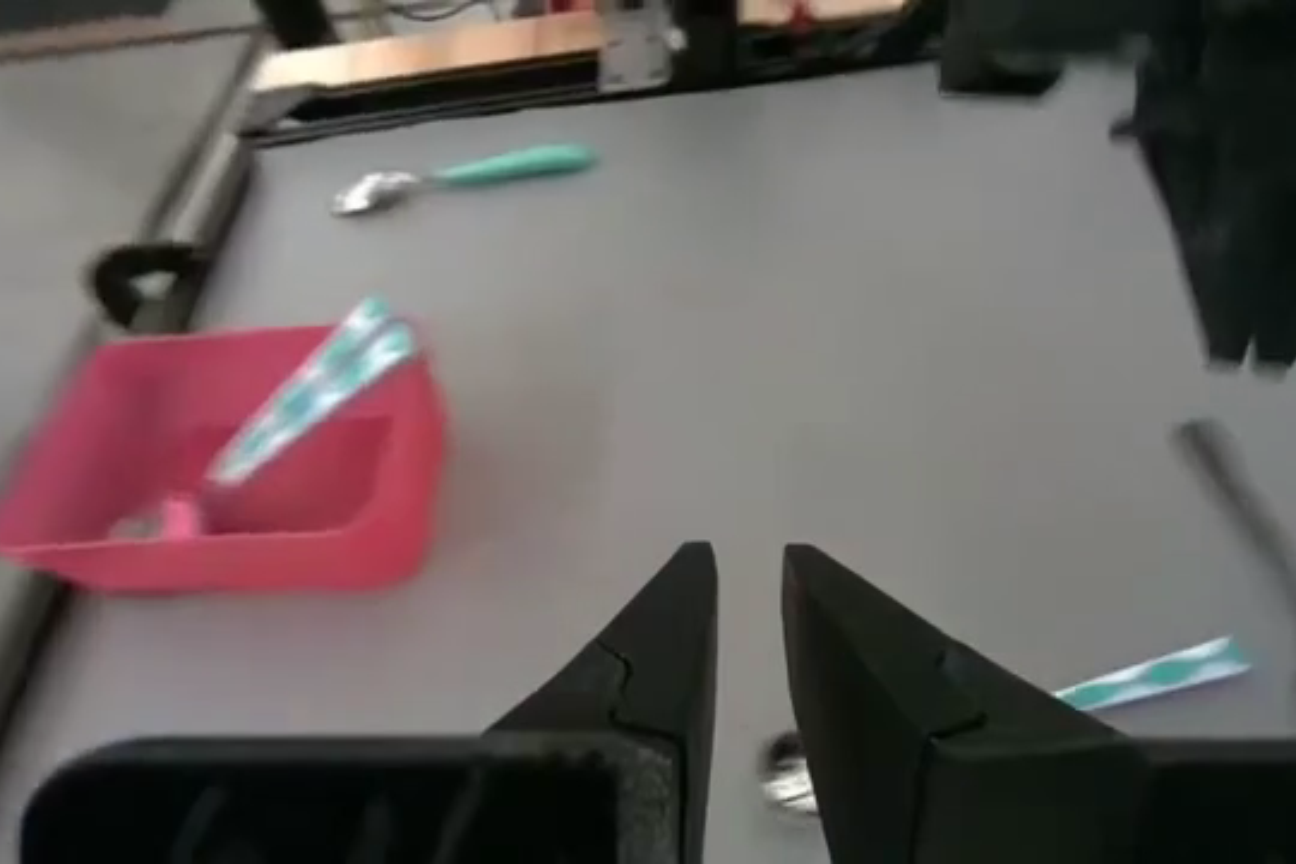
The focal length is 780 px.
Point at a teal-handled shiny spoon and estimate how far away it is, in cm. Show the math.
Position in the image: (380, 188)
Endpoints: (334, 200), (589, 150)
Apparent size = √((589 - 334)² + (200 - 150)²) = 260 px
Physical size ≈ 18.9 cm
Depth = focal length × physical size / apparent size = 780 × 18.9 / 260 = 56.7 cm
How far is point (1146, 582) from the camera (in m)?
0.342
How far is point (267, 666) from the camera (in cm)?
36.4
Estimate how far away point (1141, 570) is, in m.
0.345
